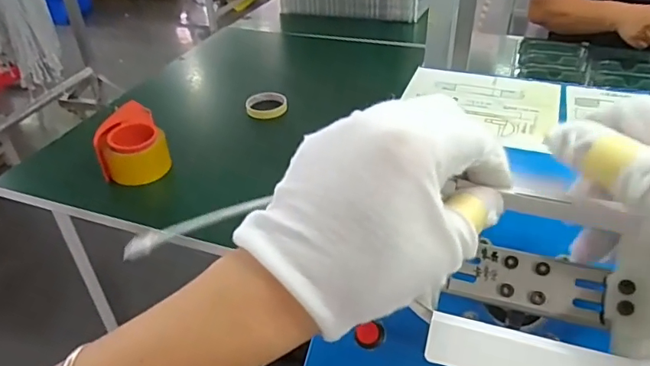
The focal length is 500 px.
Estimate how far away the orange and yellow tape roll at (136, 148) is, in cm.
85.8
